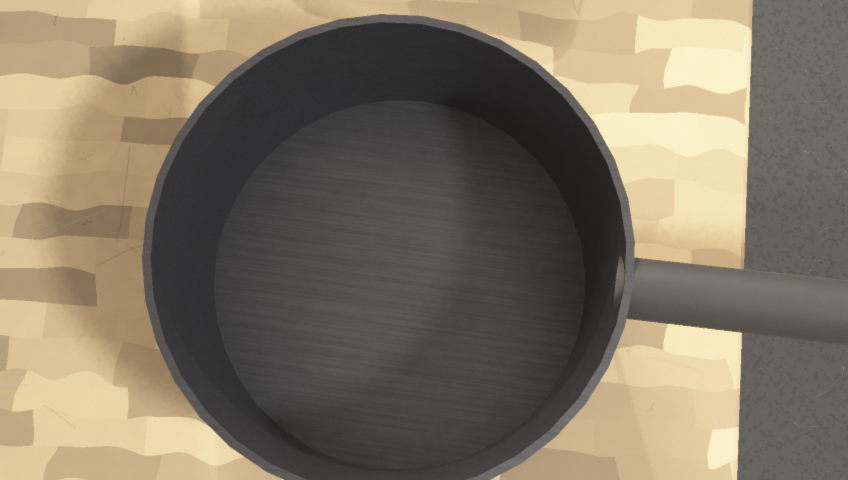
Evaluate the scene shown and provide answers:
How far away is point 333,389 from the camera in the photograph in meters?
0.46

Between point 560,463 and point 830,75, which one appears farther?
point 830,75

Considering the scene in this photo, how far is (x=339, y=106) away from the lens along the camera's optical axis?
1.536 ft

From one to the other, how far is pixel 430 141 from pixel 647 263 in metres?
0.13

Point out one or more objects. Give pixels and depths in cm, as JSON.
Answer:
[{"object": "pot", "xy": [412, 257], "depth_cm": 46.4}]

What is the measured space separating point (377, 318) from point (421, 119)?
8.9 centimetres

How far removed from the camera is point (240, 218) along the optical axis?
46.8 centimetres

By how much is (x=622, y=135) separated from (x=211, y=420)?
0.723 ft

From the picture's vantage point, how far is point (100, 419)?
46.0 cm

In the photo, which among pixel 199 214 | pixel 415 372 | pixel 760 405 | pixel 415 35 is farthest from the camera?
pixel 760 405

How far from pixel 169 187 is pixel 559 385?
172 mm

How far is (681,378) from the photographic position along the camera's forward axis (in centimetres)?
45.7

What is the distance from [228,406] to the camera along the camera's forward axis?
402 millimetres

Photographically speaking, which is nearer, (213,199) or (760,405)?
(213,199)

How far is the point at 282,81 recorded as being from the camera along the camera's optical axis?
41.3 cm

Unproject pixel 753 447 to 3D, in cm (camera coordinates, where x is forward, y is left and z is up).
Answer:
(105.2, -32.1, -20.2)

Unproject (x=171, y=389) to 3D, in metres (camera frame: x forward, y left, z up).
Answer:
(0.461, 0.108, -0.064)

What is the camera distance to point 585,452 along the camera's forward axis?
45.4 cm
